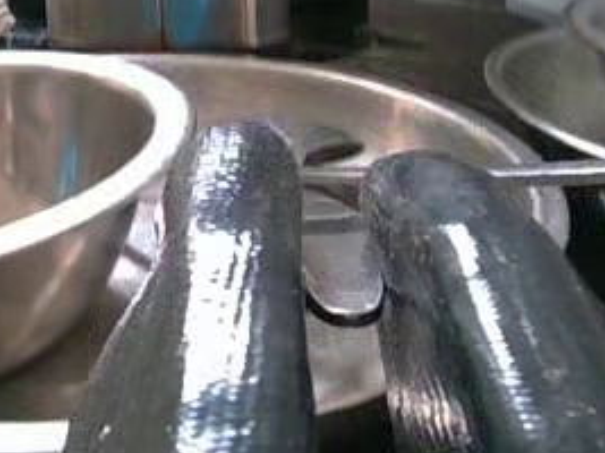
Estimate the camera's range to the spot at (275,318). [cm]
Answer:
approx. 6.7 cm
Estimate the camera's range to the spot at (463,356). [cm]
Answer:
approx. 6.9 cm
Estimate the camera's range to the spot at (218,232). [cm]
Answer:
approx. 7.5 cm
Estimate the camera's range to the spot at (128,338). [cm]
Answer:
approx. 6.8 cm
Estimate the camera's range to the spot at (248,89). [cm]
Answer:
approx. 27.2 cm
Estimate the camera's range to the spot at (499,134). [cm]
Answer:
approx. 22.4 cm
